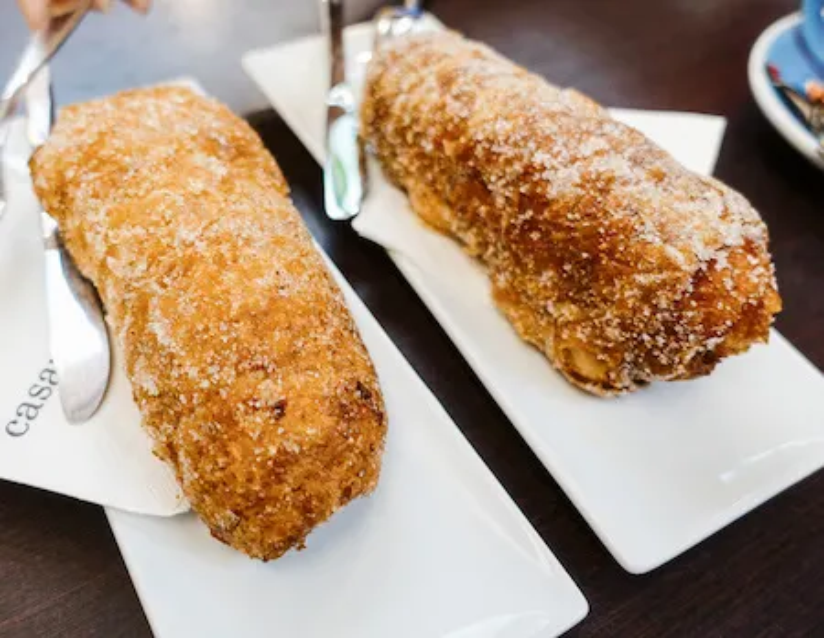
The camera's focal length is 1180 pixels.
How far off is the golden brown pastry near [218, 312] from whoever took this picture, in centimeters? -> around 32 centimetres
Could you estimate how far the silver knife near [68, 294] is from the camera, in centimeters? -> around 37 centimetres
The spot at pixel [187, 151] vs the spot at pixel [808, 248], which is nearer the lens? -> the spot at pixel [187, 151]
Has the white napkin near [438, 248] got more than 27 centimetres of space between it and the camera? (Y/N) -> Y
